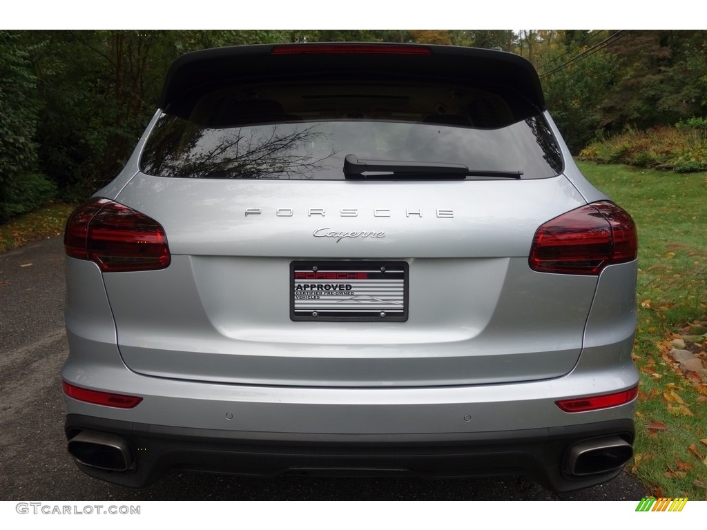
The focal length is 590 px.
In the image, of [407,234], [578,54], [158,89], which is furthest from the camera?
[578,54]

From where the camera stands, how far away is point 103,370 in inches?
81.3

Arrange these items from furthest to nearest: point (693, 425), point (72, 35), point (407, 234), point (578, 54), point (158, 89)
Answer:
1. point (578, 54)
2. point (158, 89)
3. point (72, 35)
4. point (693, 425)
5. point (407, 234)

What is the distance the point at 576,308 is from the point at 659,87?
1488 inches

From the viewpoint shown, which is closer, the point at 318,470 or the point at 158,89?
the point at 318,470

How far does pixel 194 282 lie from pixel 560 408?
130cm

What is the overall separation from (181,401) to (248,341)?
1.00 ft

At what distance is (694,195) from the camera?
48.0 feet

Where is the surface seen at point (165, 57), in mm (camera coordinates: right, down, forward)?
(-5420, -5976, 16938)

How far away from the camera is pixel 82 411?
2.11 metres

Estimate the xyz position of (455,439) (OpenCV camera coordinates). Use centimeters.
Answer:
(34, 58, 195)

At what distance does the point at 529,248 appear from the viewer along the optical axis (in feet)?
6.34

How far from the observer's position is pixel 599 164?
83.5 feet

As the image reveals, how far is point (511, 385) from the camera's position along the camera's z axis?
1.97 meters

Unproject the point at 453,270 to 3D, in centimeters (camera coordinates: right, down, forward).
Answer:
(33, 2, 194)

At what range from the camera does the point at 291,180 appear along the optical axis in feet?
6.68

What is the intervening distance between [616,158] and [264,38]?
16049 millimetres

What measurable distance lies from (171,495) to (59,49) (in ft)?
50.2

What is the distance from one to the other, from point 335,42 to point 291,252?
107 cm

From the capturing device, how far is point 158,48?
54.6 ft

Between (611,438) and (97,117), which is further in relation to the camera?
(97,117)

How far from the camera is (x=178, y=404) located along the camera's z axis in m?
1.97

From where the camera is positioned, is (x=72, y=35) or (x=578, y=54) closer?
(x=72, y=35)
